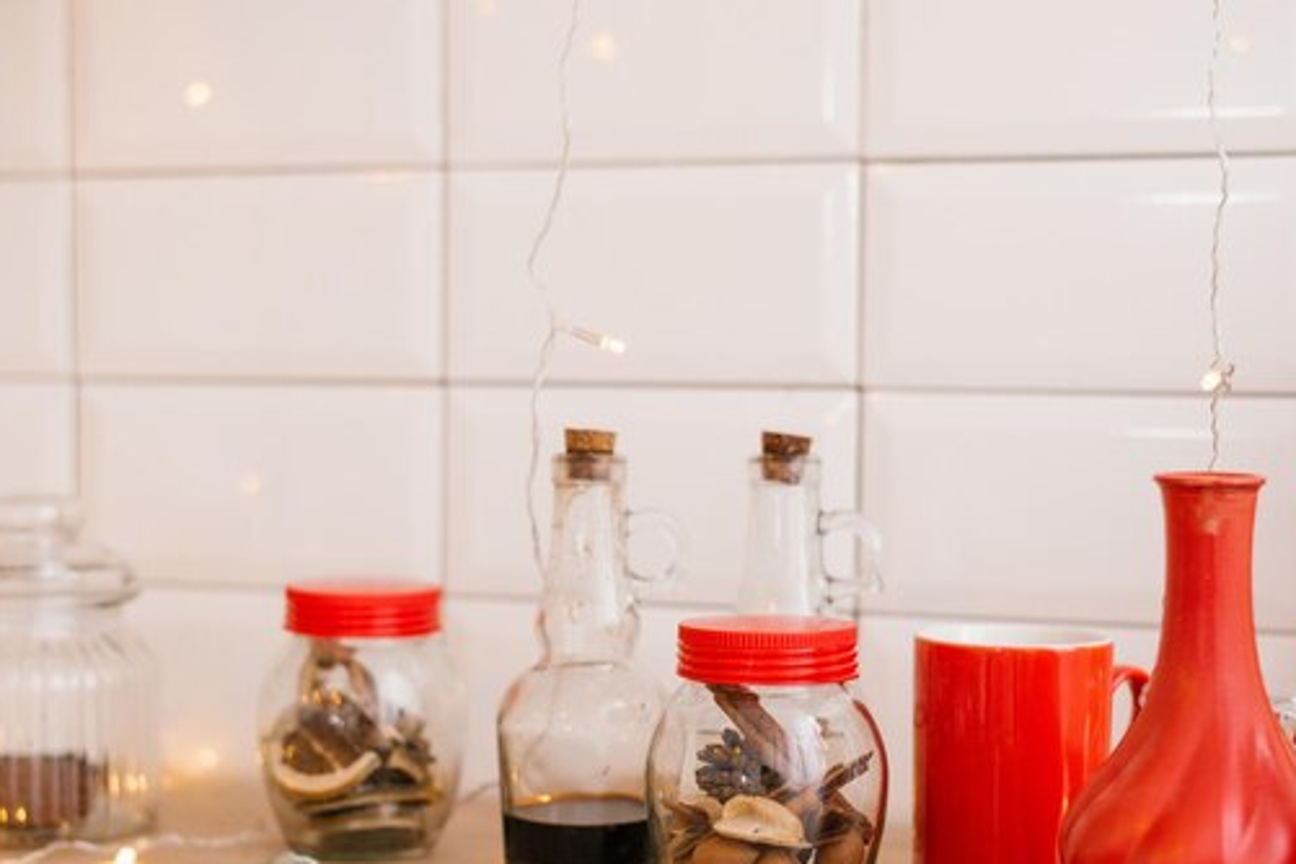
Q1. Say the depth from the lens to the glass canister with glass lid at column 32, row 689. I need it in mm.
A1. 1236 millimeters

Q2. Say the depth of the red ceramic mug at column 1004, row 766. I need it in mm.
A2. 1092 millimeters

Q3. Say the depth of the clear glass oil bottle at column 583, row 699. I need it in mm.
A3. 1145 millimeters

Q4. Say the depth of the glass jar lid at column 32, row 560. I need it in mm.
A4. 1245 millimeters

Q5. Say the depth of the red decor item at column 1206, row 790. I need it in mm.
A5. 1003 millimeters

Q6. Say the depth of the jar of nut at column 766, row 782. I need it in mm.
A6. 1054 millimeters

